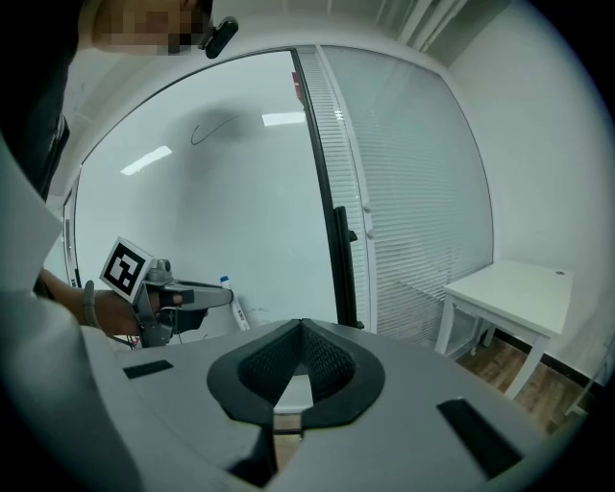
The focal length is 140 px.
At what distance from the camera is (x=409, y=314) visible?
2.130 feet

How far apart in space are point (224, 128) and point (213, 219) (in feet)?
0.709

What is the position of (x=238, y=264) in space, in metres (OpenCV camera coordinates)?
(-0.137, 0.038, 0.274)

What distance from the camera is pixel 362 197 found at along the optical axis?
0.572 metres

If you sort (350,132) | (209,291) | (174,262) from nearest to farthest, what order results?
(209,291)
(174,262)
(350,132)

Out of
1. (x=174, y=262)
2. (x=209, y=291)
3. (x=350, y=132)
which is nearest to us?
(x=209, y=291)

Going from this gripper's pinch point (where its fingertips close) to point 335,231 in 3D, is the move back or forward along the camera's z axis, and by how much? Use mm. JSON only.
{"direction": "forward", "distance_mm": 170}

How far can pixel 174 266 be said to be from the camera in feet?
0.857

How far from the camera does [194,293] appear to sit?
172mm

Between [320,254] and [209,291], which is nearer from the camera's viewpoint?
[209,291]

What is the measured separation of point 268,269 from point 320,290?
11.3 centimetres

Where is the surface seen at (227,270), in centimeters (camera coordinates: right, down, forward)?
(-16.3, 5.1, 27.2)

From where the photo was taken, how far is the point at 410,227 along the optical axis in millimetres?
610

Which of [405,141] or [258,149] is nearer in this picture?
[258,149]

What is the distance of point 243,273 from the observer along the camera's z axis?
275 millimetres

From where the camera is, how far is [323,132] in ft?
1.803

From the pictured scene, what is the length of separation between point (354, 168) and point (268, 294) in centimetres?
58.5

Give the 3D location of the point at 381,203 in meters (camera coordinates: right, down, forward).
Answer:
(0.331, -0.188, 0.589)

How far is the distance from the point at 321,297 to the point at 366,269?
0.374 m

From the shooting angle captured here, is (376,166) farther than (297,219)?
Yes

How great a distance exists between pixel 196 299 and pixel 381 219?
26.50 inches

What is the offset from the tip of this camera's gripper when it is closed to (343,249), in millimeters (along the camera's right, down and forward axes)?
(76, -46, 166)

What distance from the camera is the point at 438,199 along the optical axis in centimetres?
61.8

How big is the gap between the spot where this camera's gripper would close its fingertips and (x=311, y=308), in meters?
0.199

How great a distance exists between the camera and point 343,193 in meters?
0.565

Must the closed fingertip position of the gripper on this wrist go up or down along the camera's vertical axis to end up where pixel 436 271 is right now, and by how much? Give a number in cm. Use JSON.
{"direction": "down", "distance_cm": 9.1}

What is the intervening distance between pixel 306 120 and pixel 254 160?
0.149 metres
